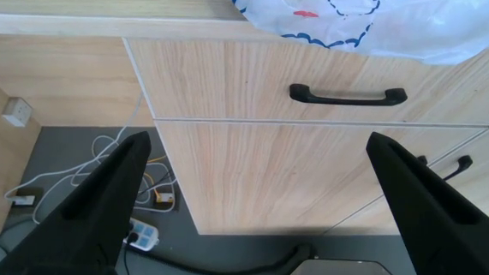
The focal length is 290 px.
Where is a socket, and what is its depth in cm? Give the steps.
Location: (16, 112)
Endpoints: (11, 123), (23, 100)
Span in pixels = √((23 − 11)² + (123 − 100)²) = 26 px
Actual span ≈ 8.9 cm
Depth = focal length × actual span ÷ span in pixels = 290 × 8.9 ÷ 26 = 99.3 cm
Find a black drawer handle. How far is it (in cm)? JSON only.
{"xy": [301, 93], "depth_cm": 30.2}
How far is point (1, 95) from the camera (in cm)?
96.8
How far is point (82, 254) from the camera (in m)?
0.07
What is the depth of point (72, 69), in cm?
89.4
